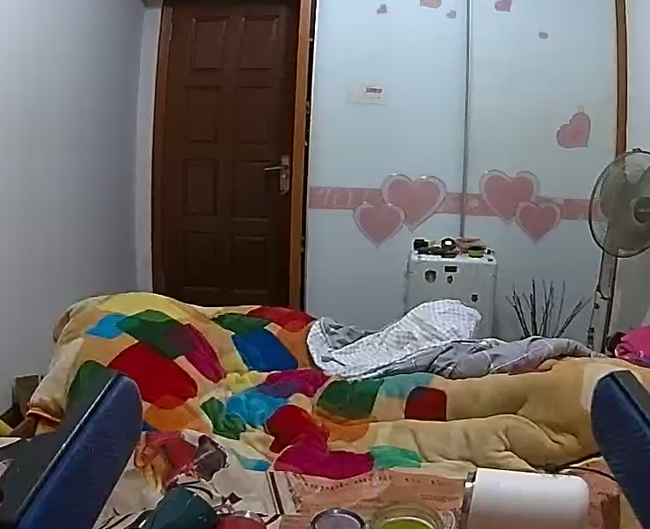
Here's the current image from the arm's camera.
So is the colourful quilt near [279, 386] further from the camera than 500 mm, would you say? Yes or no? yes
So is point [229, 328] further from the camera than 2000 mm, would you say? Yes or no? no
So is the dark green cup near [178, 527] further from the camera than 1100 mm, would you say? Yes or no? no
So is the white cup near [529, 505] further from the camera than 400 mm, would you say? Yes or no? yes
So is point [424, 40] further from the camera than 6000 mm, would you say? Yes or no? no
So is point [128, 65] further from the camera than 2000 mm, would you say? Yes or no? yes
